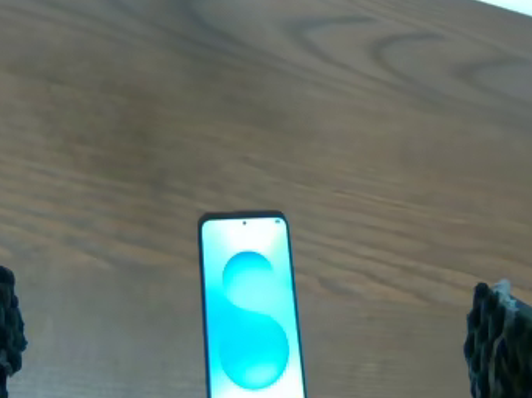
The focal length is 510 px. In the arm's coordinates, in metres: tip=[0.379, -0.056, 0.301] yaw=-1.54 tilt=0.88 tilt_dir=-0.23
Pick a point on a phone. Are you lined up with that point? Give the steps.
Phone: pixel (254, 364)
Where the gripper would land if lowered vertically: (122, 338)
Gap right in the image ≈ 0.099 m
Gap up in the image ≈ -0.017 m
Image right, in the arm's axes = (cos(yaw), sin(yaw)) = (cos(-1.54), sin(-1.54)) = (0.031, -1.000)
Image up, in the arm's axes = (-sin(yaw), cos(yaw)) = (1.000, 0.031)
Move = gap right · image right + gap up · image up = 0.099 · (0.031, -1.000) + (-0.017) · (1.000, 0.031) = (-0.014, -0.100) m
Target = tip + move = (0.379, -0.056) + (-0.014, -0.100) = (0.365, -0.156) m
Length of the move = √((-0.014)² + (-0.100)²) = 0.101 m
Lined up (within 0.02 m)? 0.101 ≥ 0.02, so no
